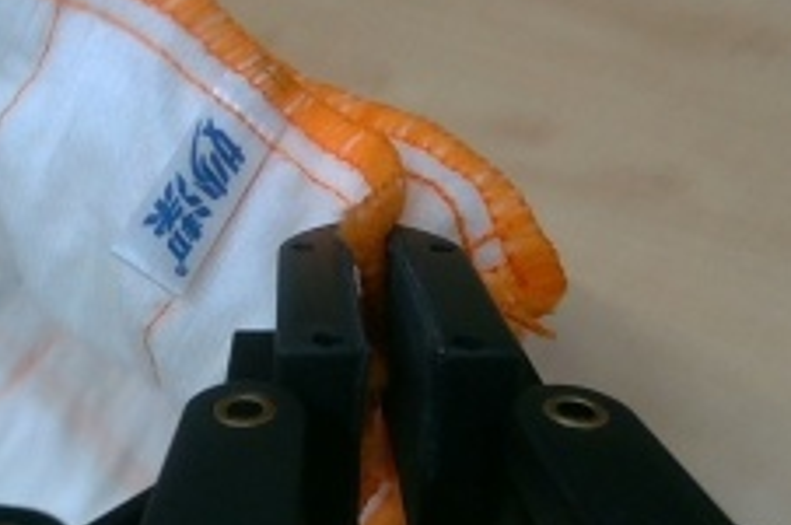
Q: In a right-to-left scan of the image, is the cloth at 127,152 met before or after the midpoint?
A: After
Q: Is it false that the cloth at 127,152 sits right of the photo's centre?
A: Yes
